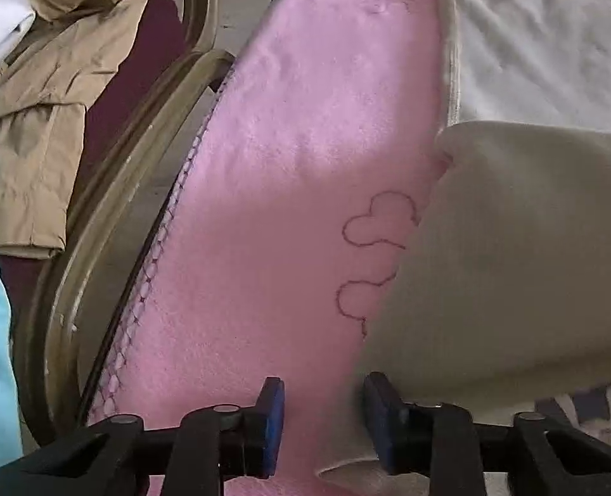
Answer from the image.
**Estimate the camera's range to the pink blanket at (296, 134). Use inches. Leave out the unit.**
9.9

**Depth to the cream garment at (575, 96), please. Use inches. Leave out the unit.**
9.9

**Find the depth of the spot at pixel (373, 294). Use inches. Leave out the unit.**
7.4

**Nearer to camera: the spot at pixel (315, 97), or the spot at pixel (135, 284)?**
spot at pixel (135, 284)

**Guess how far the spot at pixel (111, 334) is from the lens. Use inches. Leave out the unit.**
7.5

**Please tell me the depth of the spot at pixel (52, 407) as seen from the camera. Use inches. Leave out the unit.**
6.9

**Is the spot at pixel (234, 384) more remote from the camera than the spot at pixel (140, 67)? Answer yes or no.**
No

**In three-dimensional space, how far apart are the pink blanket at (296, 134) and the cream garment at (575, 96) in inches? Leave out the unit.**
7.0

